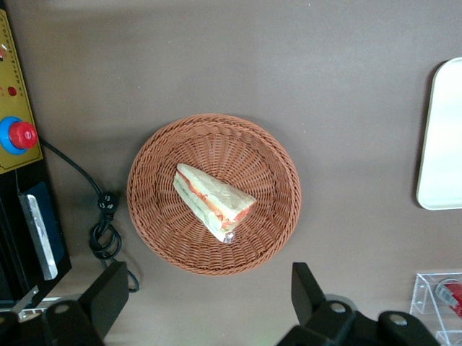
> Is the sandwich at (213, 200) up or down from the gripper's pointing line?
Down
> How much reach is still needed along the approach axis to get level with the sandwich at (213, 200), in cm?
26.5 centimetres
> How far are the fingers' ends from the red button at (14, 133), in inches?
16.4 inches
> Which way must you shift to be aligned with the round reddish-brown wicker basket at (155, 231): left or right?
Left
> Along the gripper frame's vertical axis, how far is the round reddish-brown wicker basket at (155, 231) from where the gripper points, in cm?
10.6 centimetres down
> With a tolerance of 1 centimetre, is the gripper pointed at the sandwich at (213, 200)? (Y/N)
N
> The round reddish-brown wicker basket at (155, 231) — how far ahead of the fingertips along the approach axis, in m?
0.341 metres
